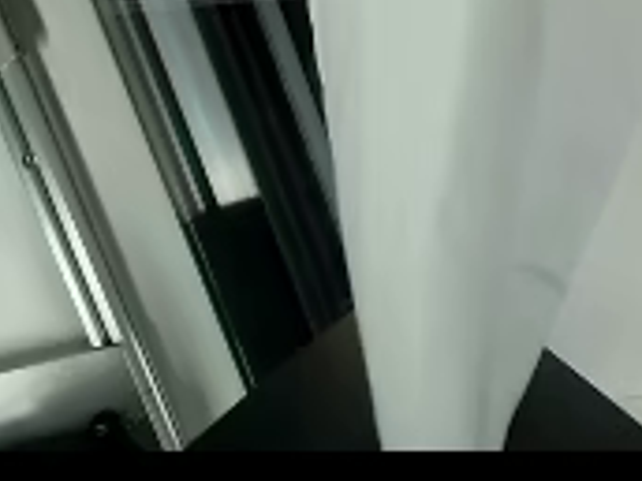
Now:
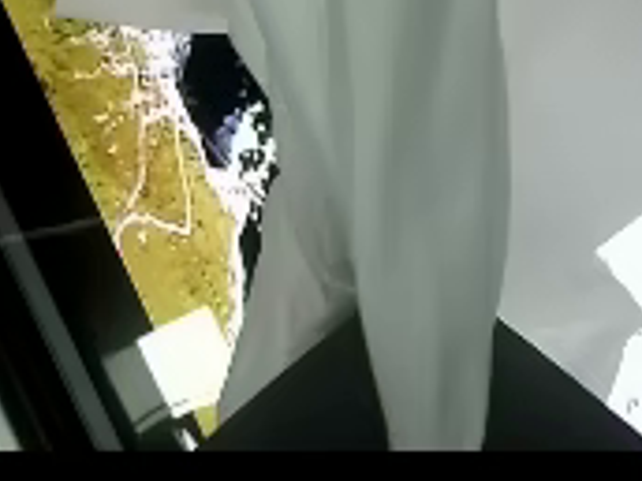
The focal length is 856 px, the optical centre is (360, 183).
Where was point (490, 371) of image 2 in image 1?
on the gripper
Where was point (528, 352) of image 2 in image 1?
on the gripper
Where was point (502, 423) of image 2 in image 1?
on the gripper
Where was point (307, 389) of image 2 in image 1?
on the gripper
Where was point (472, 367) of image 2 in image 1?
on the gripper
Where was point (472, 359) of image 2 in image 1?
on the gripper
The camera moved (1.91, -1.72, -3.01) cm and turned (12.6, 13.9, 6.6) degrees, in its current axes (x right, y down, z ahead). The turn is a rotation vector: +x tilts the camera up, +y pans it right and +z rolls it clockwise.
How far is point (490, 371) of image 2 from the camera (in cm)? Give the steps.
In image 1: it moves with the camera, so can't triangulate
Depth by eye ≈ 12.9 cm
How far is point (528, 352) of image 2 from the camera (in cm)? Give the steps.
In image 1: it moves with the camera, so can't triangulate
Depth by eye ≈ 13.3 cm
